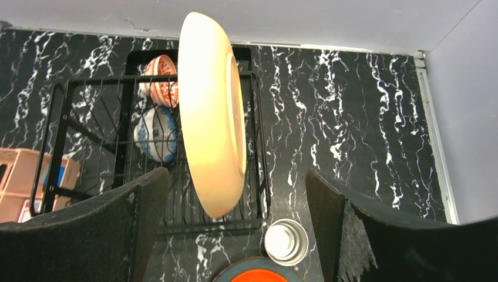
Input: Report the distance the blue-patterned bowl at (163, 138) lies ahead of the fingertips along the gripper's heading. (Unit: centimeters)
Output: 27.5
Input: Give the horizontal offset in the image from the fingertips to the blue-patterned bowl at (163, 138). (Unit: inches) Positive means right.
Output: -6.7
